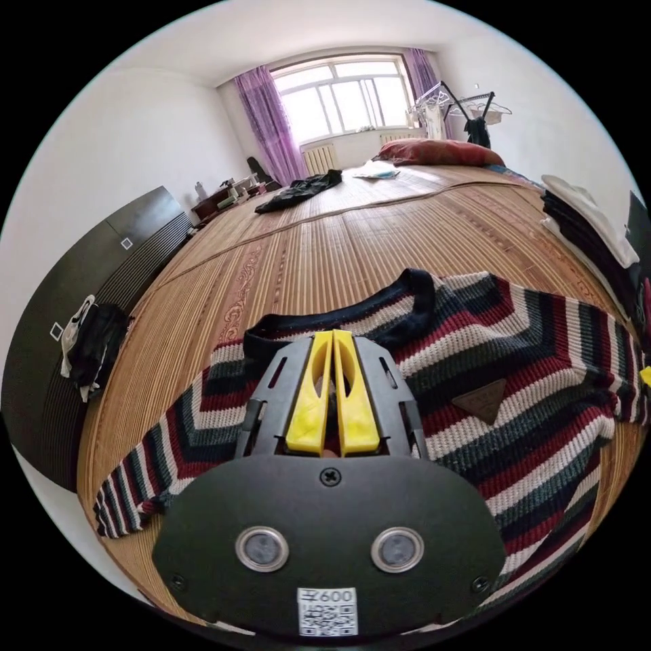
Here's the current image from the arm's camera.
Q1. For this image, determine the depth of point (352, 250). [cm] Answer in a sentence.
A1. Along the camera's viewing axis, point (352, 250) is 38.1 cm out.

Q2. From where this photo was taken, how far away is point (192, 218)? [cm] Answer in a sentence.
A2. Relative to the camera, point (192, 218) sits at a depth of 153.7 cm.

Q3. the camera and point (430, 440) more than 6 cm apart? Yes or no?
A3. yes

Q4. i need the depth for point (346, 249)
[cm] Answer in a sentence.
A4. From where the picture was taken, point (346, 249) is about 39.1 cm away.

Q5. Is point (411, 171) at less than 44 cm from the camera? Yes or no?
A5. no

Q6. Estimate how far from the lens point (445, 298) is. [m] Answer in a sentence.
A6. Point (445, 298) is at a depth of 0.237 m.

